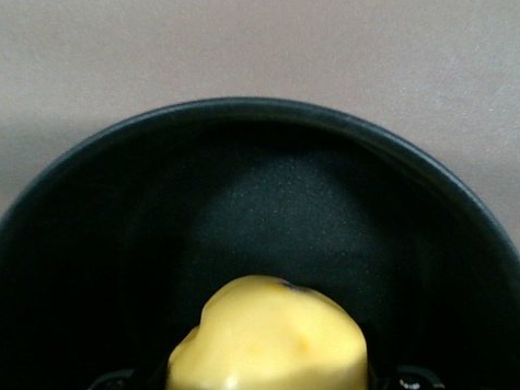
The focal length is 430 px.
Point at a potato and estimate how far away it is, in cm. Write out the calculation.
Position in the image: (267, 364)
Endpoints: (169, 361), (367, 361)
Size in pixels = 367 - 169 = 198 px
Physical size ~ 6.2 cm
Distance from the camera = focal length * physical size / size in pixels = 430 * 6.2 / 198 = 13.5 cm
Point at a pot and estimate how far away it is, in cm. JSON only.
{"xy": [46, 250], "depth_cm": 13.5}
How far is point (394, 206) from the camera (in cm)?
18.9
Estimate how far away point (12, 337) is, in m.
0.13
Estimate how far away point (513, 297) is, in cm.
11.7
